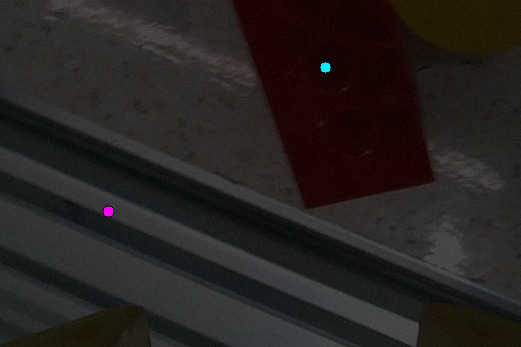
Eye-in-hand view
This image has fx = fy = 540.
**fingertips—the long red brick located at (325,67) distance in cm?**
5.7 cm

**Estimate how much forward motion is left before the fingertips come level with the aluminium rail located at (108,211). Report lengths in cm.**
7.3 cm

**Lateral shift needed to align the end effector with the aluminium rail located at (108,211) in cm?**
left by 5.4 cm

